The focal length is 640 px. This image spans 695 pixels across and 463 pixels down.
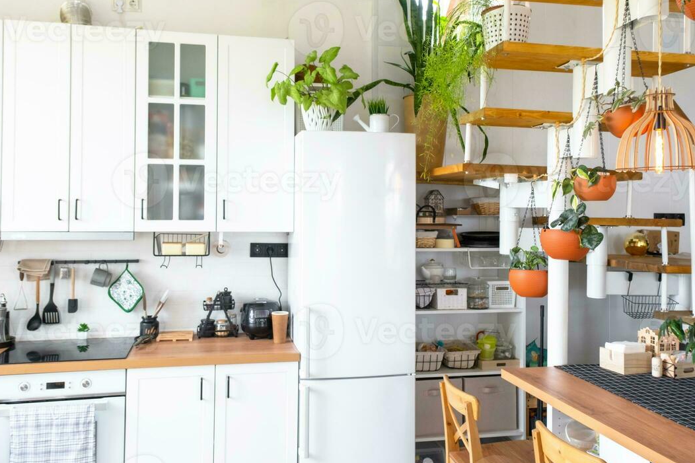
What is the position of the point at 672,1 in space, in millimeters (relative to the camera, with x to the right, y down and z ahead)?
(1312, -927, 2501)

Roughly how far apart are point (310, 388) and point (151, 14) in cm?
221

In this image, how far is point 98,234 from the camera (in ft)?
10.5

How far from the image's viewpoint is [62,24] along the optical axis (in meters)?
3.17

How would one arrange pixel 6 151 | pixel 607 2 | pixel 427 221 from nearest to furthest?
pixel 607 2 → pixel 6 151 → pixel 427 221

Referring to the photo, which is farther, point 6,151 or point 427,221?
point 427,221

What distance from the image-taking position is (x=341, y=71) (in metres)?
3.13

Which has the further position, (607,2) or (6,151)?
(6,151)

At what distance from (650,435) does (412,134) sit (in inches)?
70.1

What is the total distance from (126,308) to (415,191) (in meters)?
1.70

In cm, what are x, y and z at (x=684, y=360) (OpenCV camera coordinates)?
(137, 52, 259)

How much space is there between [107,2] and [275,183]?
1377mm

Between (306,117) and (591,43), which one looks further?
(591,43)

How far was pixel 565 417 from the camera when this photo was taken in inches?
122

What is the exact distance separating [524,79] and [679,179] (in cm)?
132

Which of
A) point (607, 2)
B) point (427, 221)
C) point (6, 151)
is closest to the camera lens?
point (607, 2)

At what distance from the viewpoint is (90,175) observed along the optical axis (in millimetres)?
3191

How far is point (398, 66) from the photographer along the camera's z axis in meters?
3.75

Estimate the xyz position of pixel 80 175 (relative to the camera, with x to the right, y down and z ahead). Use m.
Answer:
(-1.32, -0.28, 3.18)

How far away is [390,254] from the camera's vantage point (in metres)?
3.17

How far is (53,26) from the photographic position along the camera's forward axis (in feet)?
10.3

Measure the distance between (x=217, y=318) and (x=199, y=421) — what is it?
0.69 m

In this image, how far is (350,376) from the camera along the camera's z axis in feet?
10.3
